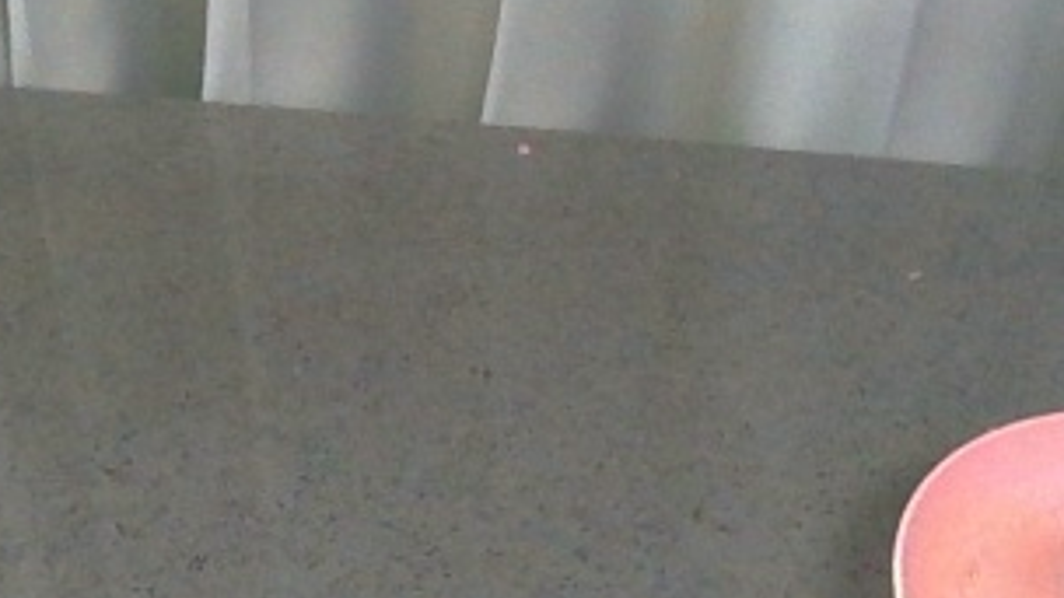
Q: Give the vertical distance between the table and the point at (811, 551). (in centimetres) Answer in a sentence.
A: Its height is 0.0 centimetres.
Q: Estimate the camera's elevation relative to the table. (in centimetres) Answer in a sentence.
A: It's 30.6 centimetres up.
